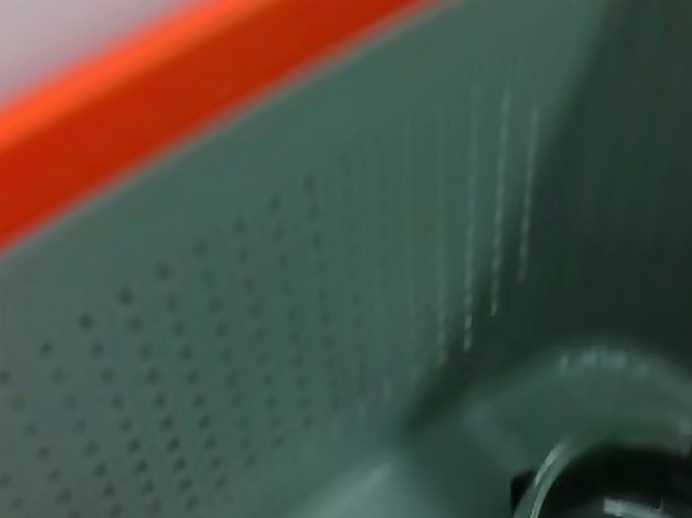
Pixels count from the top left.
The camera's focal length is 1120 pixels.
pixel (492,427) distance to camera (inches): 14.5
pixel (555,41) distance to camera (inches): 11.0
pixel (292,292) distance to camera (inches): 10.9
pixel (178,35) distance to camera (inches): 8.2
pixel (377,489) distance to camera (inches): 14.1
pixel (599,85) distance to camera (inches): 11.9
